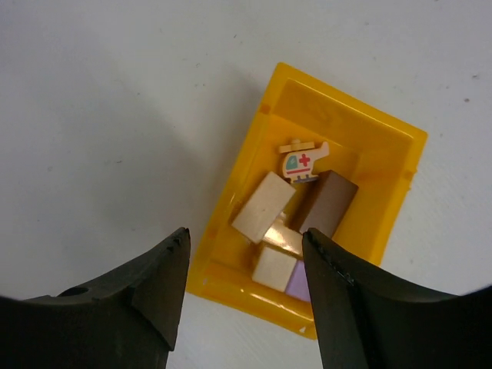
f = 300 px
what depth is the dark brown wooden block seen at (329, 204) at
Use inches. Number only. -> 9.9
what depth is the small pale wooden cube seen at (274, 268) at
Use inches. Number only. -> 9.5
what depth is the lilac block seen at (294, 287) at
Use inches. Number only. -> 9.4
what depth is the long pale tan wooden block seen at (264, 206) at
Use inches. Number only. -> 10.3
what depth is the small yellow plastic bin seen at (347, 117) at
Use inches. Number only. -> 8.8
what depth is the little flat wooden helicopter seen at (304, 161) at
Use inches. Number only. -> 10.4
